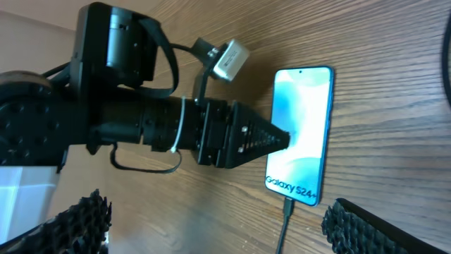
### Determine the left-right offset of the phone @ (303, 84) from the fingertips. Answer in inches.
Right: 3.6 in.

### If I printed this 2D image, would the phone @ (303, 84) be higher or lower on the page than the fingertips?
Higher.

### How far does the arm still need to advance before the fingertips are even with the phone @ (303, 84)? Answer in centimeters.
About 19.1 cm.

